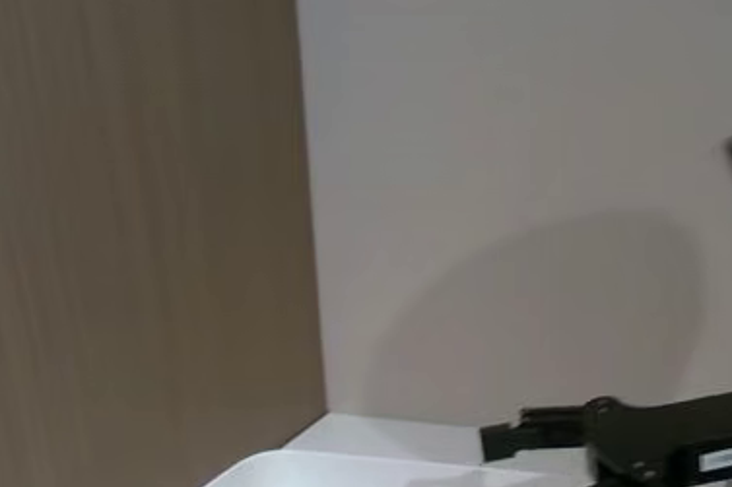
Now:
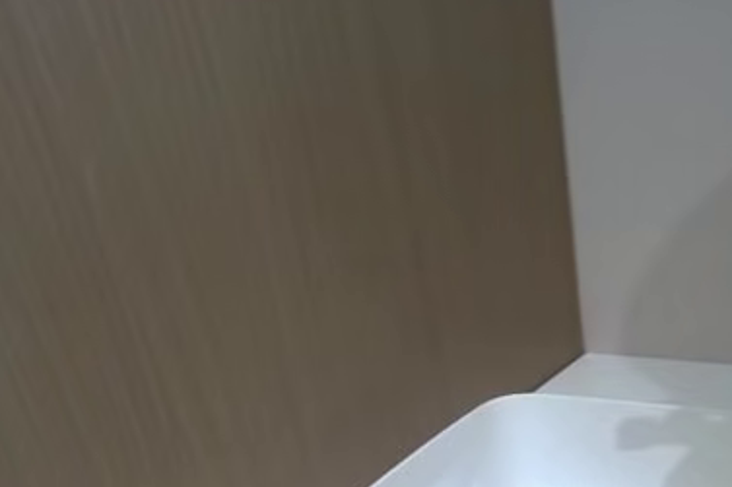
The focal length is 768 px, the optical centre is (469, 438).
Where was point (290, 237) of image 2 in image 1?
[26, 275]
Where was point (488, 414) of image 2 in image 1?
[247, 470]
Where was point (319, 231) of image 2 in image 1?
[60, 272]
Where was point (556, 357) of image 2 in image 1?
[302, 416]
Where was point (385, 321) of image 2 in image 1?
[129, 371]
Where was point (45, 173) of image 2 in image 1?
out of view
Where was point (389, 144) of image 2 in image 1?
[140, 189]
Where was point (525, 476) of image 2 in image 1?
out of view
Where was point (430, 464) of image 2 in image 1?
out of view
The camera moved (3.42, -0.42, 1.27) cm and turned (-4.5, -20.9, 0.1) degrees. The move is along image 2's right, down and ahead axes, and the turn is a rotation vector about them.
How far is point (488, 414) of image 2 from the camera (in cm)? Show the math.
In image 1: (247, 470)
Lens distortion: small
Without the rotation = (247, 470) rotated by (4.5, 20.9, -0.1) degrees = (533, 409)
Parallax in x = 533 - 488 = 45 px
Pixels from centre = 533 - 469 = 64 px
Depth = (focal length · move right - pixels from centre · move ahead) / parallax = (768 · 3.42 - 64 · 1.27) / 45 = (2626.56 - 81.28) / 45 = 2545.28 / 45 = 56.6 cm
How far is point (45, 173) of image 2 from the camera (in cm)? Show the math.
In image 1: out of view, so can't triangulate
Estimated depth ≈ 43.3 cm
